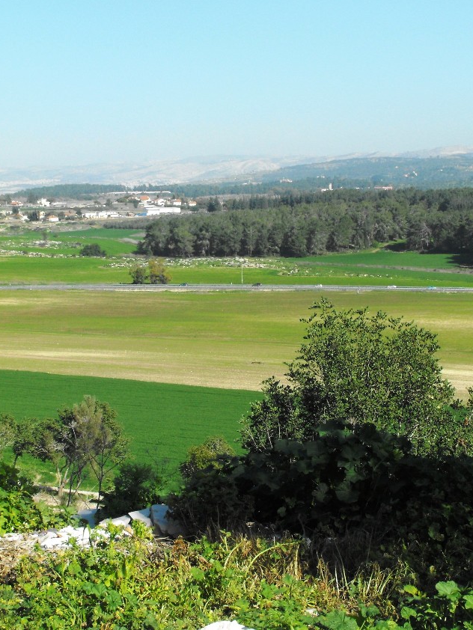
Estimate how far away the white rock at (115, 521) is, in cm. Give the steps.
Edges: (98, 525), (131, 520)
True size: about 26.5 cm
Size in the image = sqrt((131 - 98)^2 + (525 - 520)^2) = 33 px
Focal length: about 780 px
Distance = focal length * true size / size in the image = 780 * 26.5 / 33 = 626.4 cm
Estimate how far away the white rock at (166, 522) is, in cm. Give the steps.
Edges: (154, 504), (175, 536)
True size: about 30.3 cm
Size in the image = sqrt((175 - 154)^2 + (536 - 504)^2) = 38 px
Distance = focal length * true size / size in the image = 780 * 30.3 / 38 = 621.9 cm
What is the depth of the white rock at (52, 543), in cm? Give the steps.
Edges: (39, 544), (67, 540)
True size: about 20.9 cm
Size in the image = sqrt((67 - 39)^2 + (544 - 540)^2) = 28 px
Distance = focal length * true size / size in the image = 780 * 20.9 / 28 = 582.2 cm
